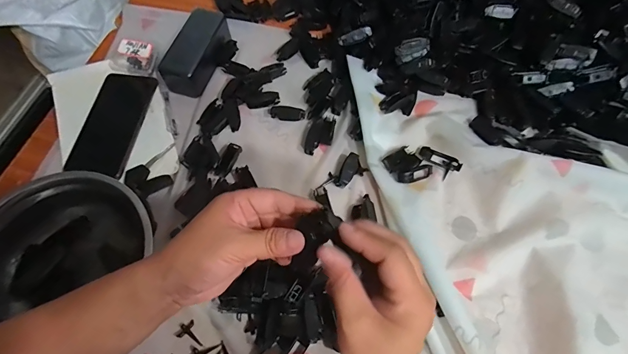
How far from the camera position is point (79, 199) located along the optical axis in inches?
16.34

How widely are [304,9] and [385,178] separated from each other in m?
0.329

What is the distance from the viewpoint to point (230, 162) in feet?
1.471

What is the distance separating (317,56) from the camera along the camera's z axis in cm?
53.1

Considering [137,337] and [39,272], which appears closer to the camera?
[137,337]

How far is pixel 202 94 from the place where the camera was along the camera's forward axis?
1.664 ft

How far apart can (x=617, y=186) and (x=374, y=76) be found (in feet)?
1.102

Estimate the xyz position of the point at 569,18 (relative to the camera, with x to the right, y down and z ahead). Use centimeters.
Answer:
(35.6, -22.0, 46.9)

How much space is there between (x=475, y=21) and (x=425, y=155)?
0.711 ft

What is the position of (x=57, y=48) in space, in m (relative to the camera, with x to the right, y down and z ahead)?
(-0.736, -0.369, 0.966)

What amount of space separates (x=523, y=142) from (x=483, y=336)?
0.872 feet

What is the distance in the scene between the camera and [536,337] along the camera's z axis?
0.366 m

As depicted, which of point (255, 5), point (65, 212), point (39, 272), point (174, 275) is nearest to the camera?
point (174, 275)

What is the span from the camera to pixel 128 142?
465mm

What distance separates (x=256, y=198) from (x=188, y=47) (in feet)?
1.103

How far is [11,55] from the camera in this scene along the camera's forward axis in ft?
3.223

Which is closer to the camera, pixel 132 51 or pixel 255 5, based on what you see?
pixel 132 51

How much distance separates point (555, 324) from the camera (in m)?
0.361

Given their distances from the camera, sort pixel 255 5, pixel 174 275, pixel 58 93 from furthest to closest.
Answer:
1. pixel 255 5
2. pixel 58 93
3. pixel 174 275

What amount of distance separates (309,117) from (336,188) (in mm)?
114

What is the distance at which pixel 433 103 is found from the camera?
0.500 meters

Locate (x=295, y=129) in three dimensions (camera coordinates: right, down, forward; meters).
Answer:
(-0.026, -0.068, 0.485)

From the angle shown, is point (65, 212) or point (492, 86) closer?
point (65, 212)
